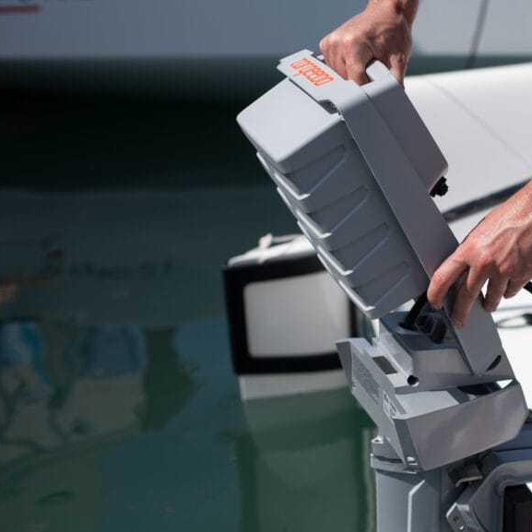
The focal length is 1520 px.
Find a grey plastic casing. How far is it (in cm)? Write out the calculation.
Location: (385, 257)
Endpoints: (301, 53), (467, 455)
Apparent size = √((467 - 301)² + (455 - 53)²) = 435 px
Real size ≈ 50.7 cm
Distance = focal length · real size / apparent size = 1520 · 50.7 / 435 = 177.2 cm
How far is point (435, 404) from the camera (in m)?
1.772
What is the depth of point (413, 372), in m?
1.796
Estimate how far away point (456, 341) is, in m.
1.801
